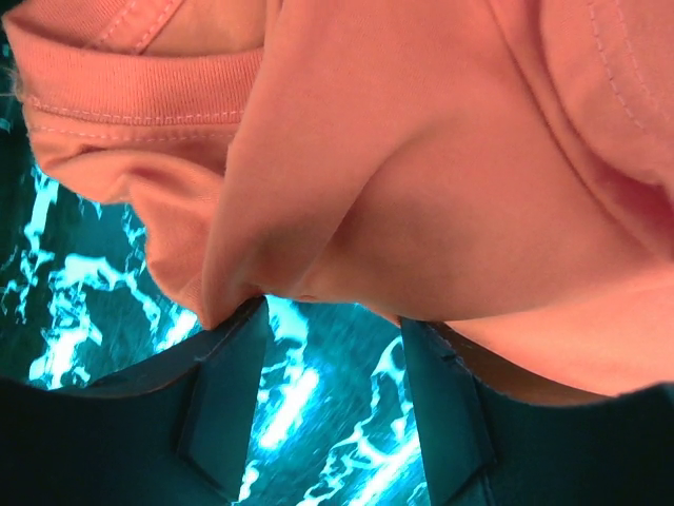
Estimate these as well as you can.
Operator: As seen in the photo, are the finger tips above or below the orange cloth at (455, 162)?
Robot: In the photo, the finger tips are below the orange cloth at (455, 162).
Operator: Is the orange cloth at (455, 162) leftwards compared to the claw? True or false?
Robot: False
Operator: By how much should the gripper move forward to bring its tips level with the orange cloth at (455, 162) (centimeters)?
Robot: 1.6 centimeters ahead.
